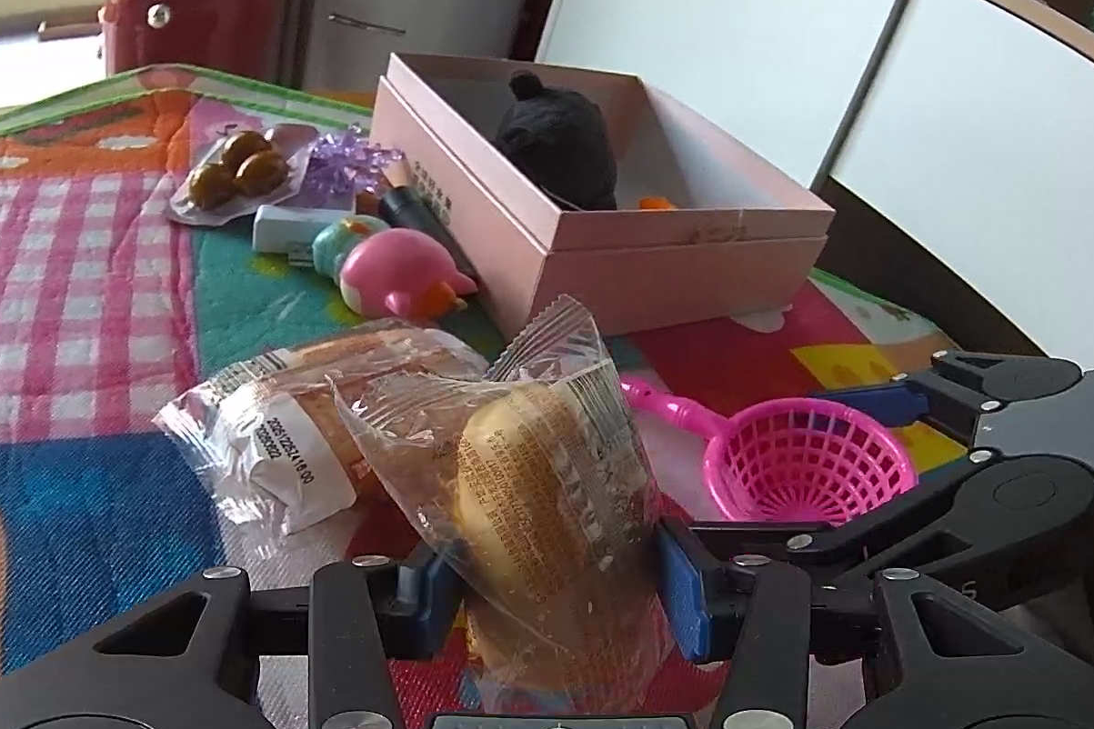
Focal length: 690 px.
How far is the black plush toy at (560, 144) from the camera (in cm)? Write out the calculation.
Actual span ~ 6.7 cm
Edge pixels: (502, 120), (616, 168)
Span in the image = sqrt((616 - 502)**2 + (168 - 120)**2) = 124 px
Distance = focal length * actual span / span in the image = 690 * 6.7 / 124 = 37.3 cm
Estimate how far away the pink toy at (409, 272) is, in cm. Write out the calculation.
Actual span ~ 5.1 cm
Edge pixels: (340, 270), (464, 275)
Span in the image = sqrt((464 - 340)**2 + (275 - 270)**2) = 124 px
Distance = focal length * actual span / span in the image = 690 * 5.1 / 124 = 28.4 cm
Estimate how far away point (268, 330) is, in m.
0.261
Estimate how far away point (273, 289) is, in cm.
28.1
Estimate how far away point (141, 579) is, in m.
0.165
